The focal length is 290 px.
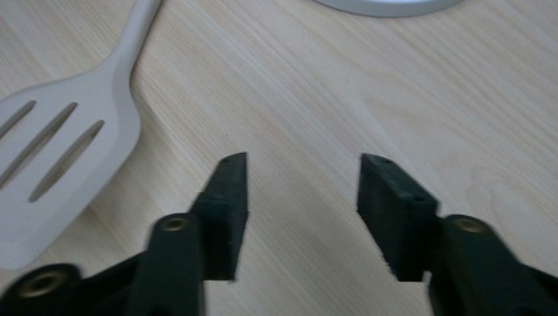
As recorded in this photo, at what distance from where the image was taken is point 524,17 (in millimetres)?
192

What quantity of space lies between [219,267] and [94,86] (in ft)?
0.459

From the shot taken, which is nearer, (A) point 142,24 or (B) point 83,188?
(B) point 83,188

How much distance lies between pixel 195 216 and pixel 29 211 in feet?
0.349

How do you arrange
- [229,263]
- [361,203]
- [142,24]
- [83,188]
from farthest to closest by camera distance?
[142,24] > [83,188] > [361,203] > [229,263]

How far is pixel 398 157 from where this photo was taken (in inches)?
6.60

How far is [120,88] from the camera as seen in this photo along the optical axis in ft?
0.532

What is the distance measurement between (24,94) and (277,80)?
0.457 feet

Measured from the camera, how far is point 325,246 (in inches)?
6.10

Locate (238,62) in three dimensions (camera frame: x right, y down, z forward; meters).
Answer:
(-0.025, -0.060, 0.181)

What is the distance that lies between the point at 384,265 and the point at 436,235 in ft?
0.305

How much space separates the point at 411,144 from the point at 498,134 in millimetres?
54

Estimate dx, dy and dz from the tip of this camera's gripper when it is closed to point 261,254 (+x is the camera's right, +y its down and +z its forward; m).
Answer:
(-0.018, 0.046, 0.041)

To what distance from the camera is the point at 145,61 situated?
0.592 feet

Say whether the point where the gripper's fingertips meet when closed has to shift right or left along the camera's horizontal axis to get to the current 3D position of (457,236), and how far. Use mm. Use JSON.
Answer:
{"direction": "right", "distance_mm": 30}

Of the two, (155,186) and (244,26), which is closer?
(155,186)

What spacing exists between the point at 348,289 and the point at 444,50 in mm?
160

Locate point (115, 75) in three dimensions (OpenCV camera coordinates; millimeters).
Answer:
(-96, -48, 166)

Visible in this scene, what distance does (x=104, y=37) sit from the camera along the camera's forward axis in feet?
0.604

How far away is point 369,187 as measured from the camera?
0.313 ft

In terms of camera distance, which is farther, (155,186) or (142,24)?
(142,24)

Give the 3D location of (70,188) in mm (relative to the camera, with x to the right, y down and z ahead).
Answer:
(-94, 14, 128)

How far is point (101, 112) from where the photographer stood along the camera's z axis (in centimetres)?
14.9

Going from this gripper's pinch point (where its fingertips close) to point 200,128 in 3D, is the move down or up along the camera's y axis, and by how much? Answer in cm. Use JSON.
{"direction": "up", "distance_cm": 2.4}

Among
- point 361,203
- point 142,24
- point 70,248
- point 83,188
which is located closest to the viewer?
point 361,203

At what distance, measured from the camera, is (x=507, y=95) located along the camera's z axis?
0.178 m

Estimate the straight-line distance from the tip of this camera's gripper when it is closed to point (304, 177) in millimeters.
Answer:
52
